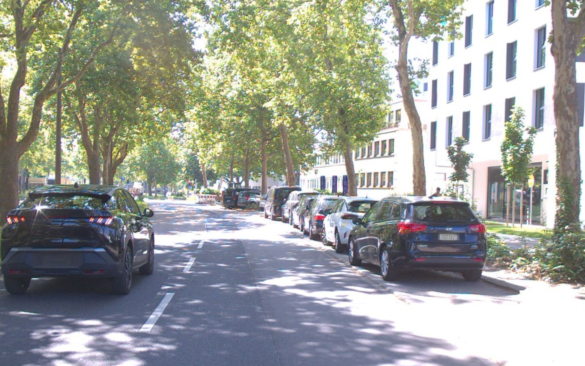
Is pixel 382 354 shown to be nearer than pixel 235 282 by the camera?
Yes

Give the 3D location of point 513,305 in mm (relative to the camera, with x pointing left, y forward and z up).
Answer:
(-3021, 9294, -1594)

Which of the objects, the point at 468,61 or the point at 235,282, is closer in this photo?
the point at 235,282

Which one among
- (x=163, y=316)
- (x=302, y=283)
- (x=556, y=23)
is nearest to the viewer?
(x=163, y=316)

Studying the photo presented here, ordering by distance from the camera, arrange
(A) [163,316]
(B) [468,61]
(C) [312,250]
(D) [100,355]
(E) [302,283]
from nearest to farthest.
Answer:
1. (D) [100,355]
2. (A) [163,316]
3. (E) [302,283]
4. (C) [312,250]
5. (B) [468,61]

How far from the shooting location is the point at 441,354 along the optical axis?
6446 millimetres

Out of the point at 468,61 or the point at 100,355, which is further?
the point at 468,61

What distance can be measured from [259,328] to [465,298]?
11.8 feet

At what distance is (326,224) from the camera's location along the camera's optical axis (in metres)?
20.3

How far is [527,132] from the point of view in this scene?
30.7m

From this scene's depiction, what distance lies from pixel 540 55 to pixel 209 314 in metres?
31.6

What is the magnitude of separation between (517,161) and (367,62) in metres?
7.87

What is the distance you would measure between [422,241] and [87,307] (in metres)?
5.77

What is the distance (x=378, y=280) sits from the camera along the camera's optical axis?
11914 mm

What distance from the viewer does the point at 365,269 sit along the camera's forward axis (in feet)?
44.6

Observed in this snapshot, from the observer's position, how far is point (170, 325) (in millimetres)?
7617

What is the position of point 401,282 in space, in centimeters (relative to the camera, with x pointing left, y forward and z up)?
(-184, 1150, -162)

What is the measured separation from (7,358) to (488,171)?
1829 inches

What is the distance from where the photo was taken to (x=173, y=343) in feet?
22.0

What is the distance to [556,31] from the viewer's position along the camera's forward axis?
1245 cm

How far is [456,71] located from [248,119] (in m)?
23.2

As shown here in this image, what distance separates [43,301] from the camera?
30.0 ft

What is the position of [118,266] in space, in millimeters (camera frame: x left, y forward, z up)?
(2491, 9594, -1131)
